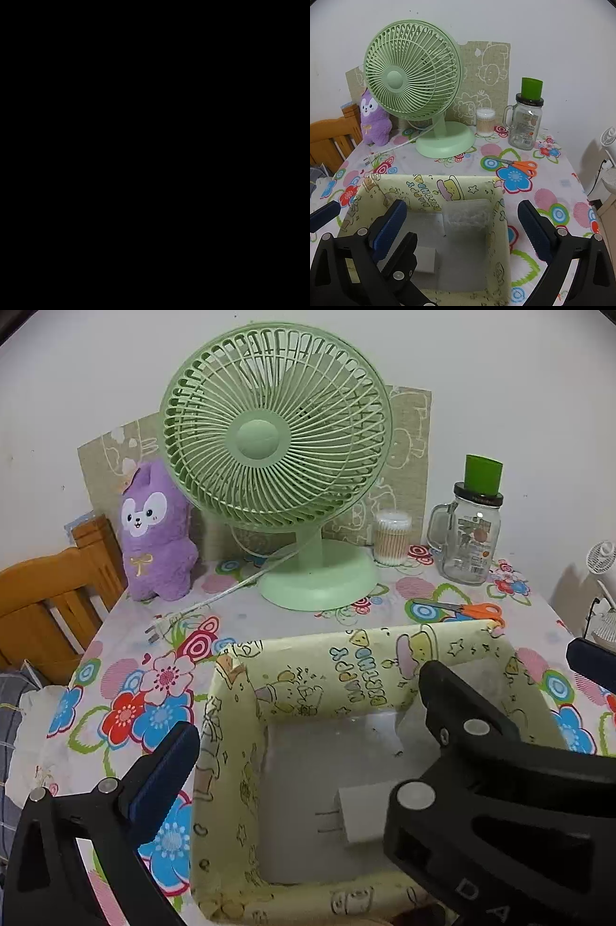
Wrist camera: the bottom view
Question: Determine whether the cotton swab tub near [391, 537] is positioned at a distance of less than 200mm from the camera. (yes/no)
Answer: no

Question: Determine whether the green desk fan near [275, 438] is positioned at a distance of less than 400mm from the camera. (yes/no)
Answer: yes

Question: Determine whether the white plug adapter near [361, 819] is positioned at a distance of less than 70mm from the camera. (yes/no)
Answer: no

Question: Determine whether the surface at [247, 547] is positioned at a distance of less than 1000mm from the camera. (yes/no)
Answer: yes

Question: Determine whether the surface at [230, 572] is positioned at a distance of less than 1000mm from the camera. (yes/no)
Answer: yes

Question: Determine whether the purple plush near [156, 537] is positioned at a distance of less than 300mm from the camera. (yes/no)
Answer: no

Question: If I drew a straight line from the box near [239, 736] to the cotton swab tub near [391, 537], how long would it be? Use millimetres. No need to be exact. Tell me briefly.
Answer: About 351mm.

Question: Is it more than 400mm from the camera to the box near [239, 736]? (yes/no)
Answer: no

